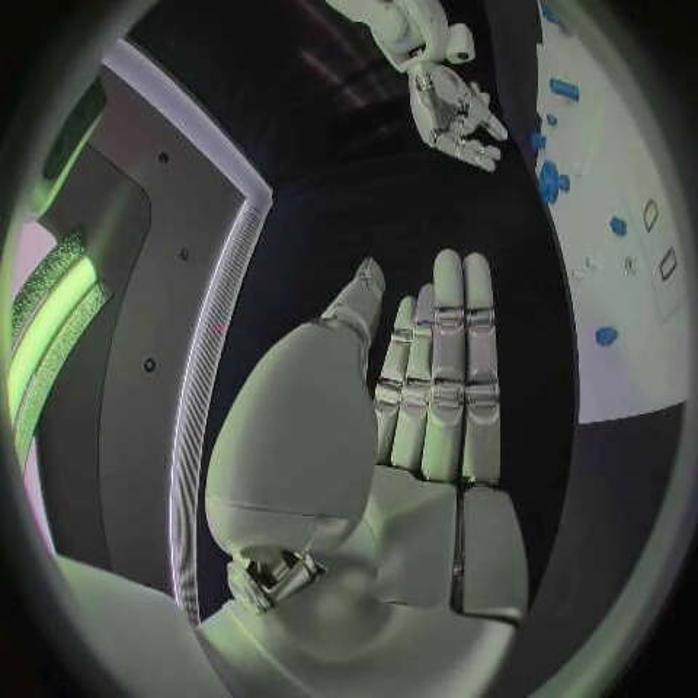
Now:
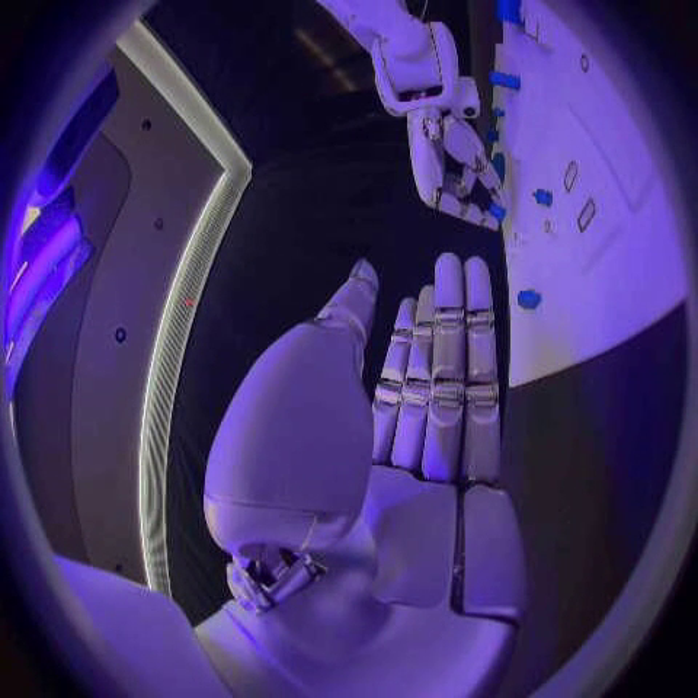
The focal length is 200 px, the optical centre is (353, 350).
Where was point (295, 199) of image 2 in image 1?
[321, 222]
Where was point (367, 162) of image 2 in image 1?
[391, 177]
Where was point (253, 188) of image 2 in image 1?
[276, 213]
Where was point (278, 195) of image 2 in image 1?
[302, 219]
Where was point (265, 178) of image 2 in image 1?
[287, 202]
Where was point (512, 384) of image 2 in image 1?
[583, 421]
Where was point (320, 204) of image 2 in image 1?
[347, 225]
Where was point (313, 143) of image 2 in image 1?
[333, 163]
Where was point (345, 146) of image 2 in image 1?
[366, 163]
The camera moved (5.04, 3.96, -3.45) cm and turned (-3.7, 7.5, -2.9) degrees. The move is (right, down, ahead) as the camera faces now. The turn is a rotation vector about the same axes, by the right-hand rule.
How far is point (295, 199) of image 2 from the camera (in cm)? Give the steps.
Same point in image 1: (321, 222)
Lens distortion: too large to triangulate
Depth ~ 108.8 cm
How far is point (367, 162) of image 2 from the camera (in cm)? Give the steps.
Same point in image 1: (391, 177)
Lens distortion: too large to triangulate
Depth ~ 97.6 cm
